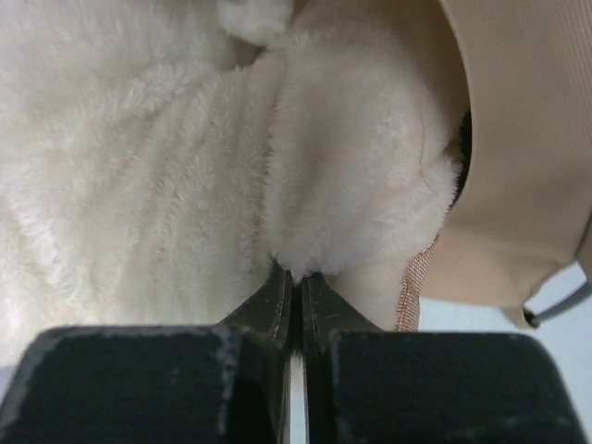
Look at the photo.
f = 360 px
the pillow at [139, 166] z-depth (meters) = 0.14
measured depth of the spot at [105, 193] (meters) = 0.15
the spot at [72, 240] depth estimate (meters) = 0.15
